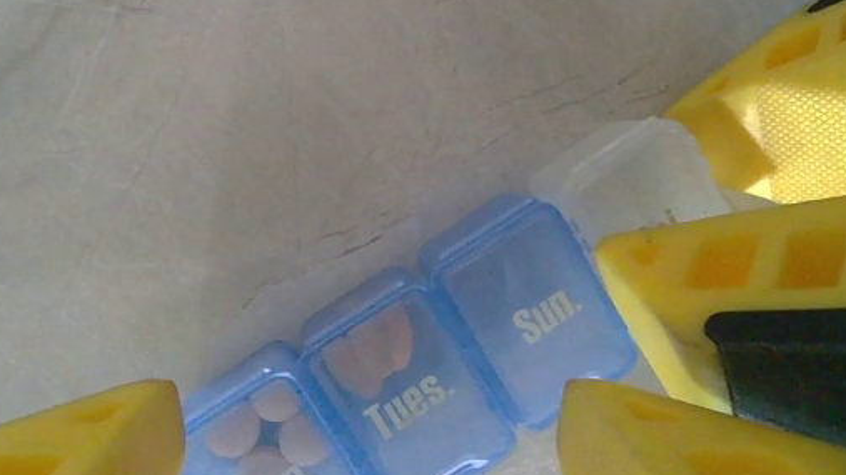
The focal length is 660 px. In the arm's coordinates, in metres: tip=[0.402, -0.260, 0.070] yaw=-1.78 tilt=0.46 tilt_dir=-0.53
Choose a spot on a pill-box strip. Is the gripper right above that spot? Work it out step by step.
Pill-box strip: pixel (534, 324)
Going straight down, the gripper lands at: (347, 358)
Gap right in the picture: about 0.035 m
Gap up in the picture: about 0.005 m
Picture right, in the arm's axes = (cos(yaw), sin(yaw)) = (cos(-1.78), sin(-1.78)) = (-0.208, -0.978)
Picture up, in the arm's axes = (-sin(yaw), cos(yaw)) = (0.978, -0.208)
Move = gap right * picture right + gap up * picture up = 0.035 * (-0.208, -0.978) + 0.005 * (0.978, -0.208) = (-0.002, -0.035) m
Goal = tip + move = (0.402, -0.260) + (-0.002, -0.035) = (0.400, -0.295) m
Distance to move = sqrt((-0.002)^2 + (-0.035)^2) = 0.035 m
Lined up (within 0.02 m)? 0.035 >= 0.02, so no
